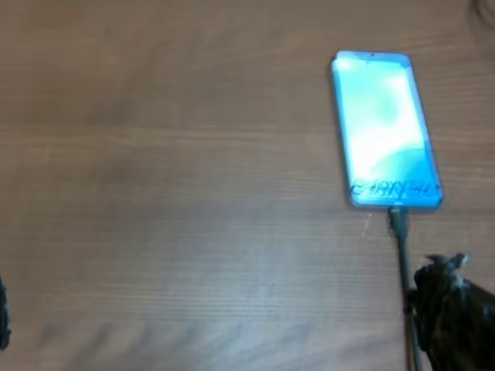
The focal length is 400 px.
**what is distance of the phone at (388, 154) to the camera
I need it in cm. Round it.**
Roughly 34 cm.

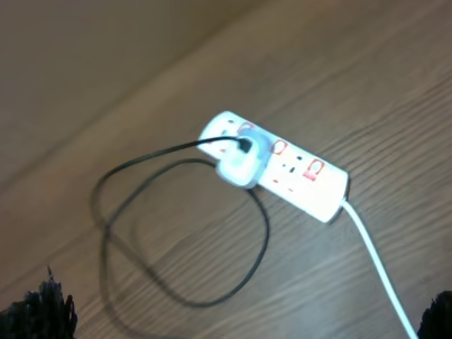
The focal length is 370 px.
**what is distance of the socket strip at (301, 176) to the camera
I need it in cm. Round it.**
Roughly 45 cm.

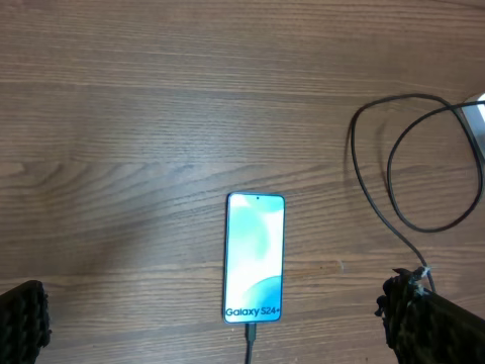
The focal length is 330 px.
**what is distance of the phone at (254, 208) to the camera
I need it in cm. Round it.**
Roughly 41 cm.

